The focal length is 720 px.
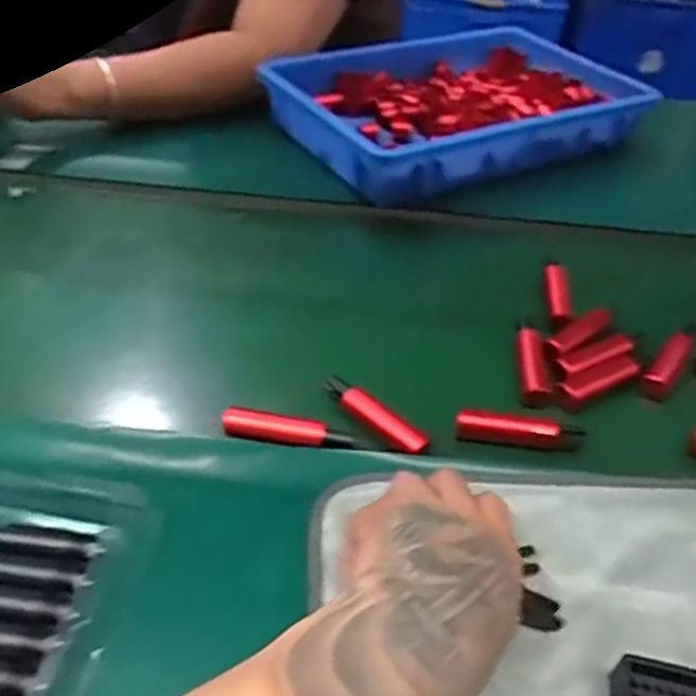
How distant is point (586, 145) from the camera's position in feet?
2.55

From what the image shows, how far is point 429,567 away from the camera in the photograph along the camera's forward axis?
0.28m

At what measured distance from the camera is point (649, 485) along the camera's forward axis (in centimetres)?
43.4

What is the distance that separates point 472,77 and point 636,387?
483 mm

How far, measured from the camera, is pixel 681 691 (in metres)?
0.34

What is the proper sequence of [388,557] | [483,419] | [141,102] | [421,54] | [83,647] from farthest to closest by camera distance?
[421,54] > [141,102] > [483,419] > [83,647] > [388,557]

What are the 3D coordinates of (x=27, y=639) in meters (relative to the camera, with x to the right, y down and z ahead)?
(-0.152, 0.138, 0.343)

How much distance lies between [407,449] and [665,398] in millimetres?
202

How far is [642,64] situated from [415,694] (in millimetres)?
2168

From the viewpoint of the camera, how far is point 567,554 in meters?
0.39

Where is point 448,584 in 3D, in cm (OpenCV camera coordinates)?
(3.8, 8.9, 27.4)

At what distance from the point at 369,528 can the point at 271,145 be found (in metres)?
0.54

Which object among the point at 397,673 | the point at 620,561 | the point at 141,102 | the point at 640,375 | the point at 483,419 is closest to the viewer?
the point at 397,673

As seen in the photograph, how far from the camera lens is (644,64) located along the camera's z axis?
202.0cm

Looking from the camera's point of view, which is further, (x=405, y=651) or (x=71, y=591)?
(x=71, y=591)

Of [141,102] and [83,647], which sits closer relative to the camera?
[83,647]

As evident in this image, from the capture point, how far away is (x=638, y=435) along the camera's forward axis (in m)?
0.55

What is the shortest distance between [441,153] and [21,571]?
0.48 metres

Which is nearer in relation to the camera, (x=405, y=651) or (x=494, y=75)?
(x=405, y=651)

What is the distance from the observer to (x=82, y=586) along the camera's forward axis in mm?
365

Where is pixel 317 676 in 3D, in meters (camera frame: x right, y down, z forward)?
(-0.009, 0.099, 0.219)

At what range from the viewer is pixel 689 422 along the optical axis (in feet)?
1.74

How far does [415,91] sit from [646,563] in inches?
24.44
